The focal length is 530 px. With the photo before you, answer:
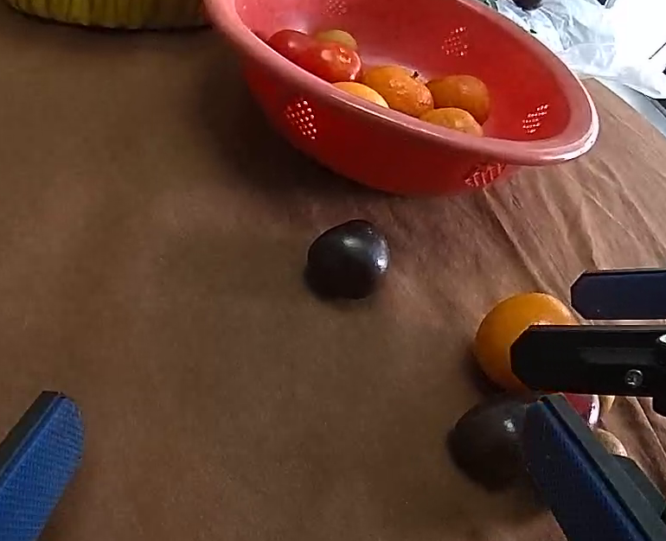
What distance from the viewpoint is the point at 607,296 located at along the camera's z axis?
0.607ft

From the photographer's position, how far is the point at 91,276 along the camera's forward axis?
163 mm

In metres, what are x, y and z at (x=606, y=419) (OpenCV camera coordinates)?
(0.110, 0.060, 0.188)

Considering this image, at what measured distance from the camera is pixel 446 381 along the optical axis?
0.179 m

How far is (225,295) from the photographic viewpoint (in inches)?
6.92

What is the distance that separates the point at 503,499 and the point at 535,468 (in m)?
0.058

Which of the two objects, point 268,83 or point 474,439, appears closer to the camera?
point 474,439

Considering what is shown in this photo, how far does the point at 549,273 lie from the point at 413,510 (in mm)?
136

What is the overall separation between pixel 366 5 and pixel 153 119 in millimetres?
158

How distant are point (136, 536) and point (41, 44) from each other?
252mm

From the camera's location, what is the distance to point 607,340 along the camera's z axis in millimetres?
128

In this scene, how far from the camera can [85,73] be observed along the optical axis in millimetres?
233

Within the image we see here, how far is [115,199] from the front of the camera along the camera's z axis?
188 mm

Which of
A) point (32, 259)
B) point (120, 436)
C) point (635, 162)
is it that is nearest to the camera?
point (120, 436)

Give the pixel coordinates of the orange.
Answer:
[507, 333]

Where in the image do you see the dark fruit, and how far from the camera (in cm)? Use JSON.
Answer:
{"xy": [490, 441], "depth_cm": 14.9}

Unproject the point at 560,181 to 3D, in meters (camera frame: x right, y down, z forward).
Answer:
(0.137, -0.052, 0.296)

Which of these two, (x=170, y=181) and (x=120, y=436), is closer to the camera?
(x=120, y=436)

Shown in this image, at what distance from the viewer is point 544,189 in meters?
0.283
